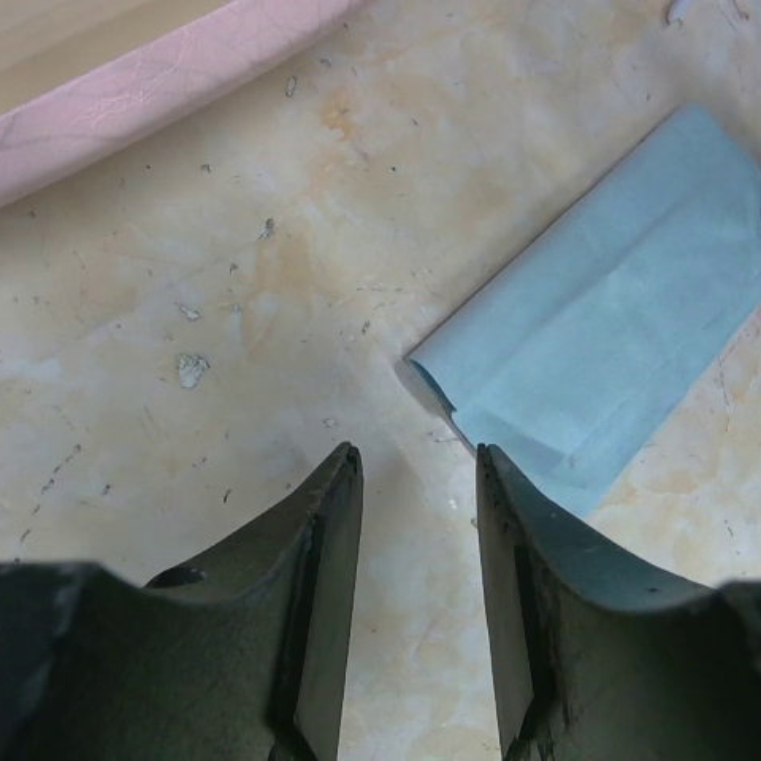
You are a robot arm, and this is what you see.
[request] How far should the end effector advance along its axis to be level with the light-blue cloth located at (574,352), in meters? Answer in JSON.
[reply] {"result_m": 0.049}
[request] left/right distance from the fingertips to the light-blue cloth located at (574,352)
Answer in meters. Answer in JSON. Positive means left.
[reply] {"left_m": -0.048}
